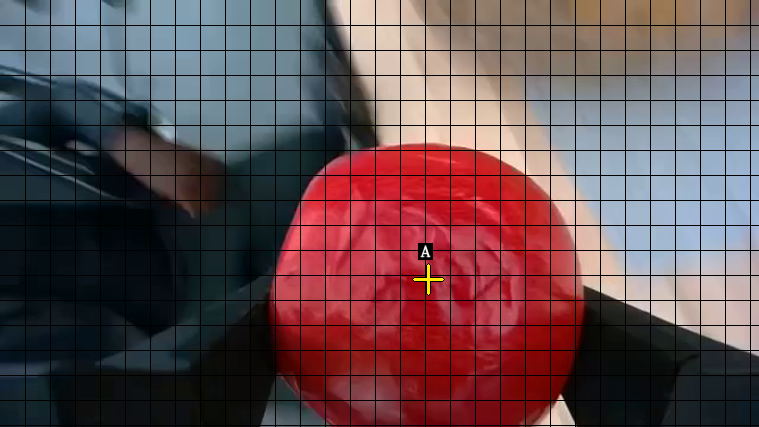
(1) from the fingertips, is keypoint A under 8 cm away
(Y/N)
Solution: Y
